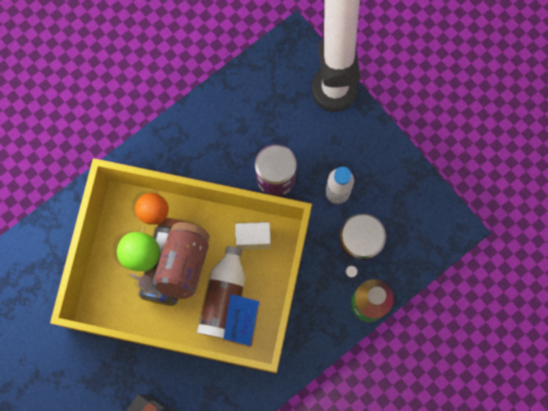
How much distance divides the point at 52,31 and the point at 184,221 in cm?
106.8

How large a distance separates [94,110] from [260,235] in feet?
3.333

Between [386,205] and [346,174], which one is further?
[386,205]

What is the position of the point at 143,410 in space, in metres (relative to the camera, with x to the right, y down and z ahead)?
(-0.214, 0.337, 1.516)

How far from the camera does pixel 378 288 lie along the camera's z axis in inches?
61.75

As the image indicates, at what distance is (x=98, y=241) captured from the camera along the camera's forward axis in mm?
1745

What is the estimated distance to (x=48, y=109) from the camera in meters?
2.528

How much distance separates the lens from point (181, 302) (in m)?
1.721

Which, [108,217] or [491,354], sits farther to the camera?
[491,354]

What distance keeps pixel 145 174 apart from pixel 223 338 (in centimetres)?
32.6

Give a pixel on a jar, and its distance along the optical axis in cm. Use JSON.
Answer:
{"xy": [181, 260], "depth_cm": 158.4}

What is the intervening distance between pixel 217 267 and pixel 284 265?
0.437 ft

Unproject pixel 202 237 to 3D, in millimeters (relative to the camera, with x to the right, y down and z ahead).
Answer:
(-125, 56, 1620)

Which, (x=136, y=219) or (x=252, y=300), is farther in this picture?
(x=136, y=219)

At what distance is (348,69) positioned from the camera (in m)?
1.607

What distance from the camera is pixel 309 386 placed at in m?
2.374

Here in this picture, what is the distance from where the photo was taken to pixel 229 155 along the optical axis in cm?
178.0

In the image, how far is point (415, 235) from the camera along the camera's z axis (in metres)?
1.745

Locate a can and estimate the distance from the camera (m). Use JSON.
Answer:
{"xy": [276, 169], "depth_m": 1.660}
